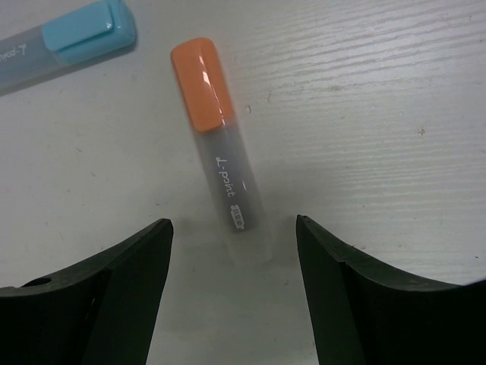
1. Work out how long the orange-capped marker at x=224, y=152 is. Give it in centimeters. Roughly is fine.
12 cm.
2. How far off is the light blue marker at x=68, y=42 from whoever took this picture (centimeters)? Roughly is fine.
15 cm.
